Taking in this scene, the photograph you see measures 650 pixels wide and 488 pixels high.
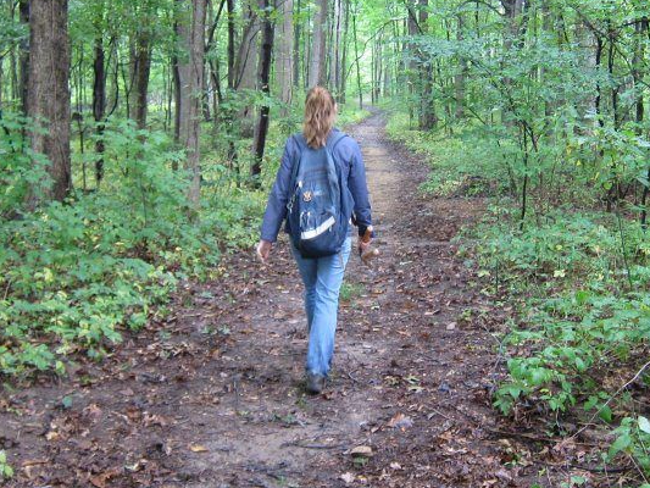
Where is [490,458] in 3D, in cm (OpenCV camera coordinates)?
(106, 136, 434)

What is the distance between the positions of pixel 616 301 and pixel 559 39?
609cm

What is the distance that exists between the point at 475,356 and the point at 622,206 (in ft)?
17.4

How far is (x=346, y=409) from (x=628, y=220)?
5.93 meters

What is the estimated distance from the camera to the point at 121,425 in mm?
5068

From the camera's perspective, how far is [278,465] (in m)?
4.53

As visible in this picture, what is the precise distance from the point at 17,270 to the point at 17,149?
62.4 inches

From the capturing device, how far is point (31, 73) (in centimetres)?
865

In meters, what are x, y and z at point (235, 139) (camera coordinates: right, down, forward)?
(-1.65, -1.98, 13.11)

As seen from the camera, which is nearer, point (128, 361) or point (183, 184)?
point (128, 361)

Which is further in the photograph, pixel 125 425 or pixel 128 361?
pixel 128 361

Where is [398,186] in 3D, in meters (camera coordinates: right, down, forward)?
(1.86, -1.45, 16.95)

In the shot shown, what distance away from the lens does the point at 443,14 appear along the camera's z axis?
36.3 feet

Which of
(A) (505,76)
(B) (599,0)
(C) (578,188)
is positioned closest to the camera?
(B) (599,0)

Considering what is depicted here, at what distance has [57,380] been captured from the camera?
5.52 metres

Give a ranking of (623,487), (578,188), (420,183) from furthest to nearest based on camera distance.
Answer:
(420,183) > (578,188) > (623,487)

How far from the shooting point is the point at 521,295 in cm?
724

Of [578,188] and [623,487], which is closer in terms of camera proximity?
[623,487]

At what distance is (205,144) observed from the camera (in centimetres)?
2066

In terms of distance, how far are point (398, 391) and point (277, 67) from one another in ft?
69.8

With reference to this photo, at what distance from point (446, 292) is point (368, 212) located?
9.29ft

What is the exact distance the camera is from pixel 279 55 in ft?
79.8

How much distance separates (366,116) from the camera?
148 feet
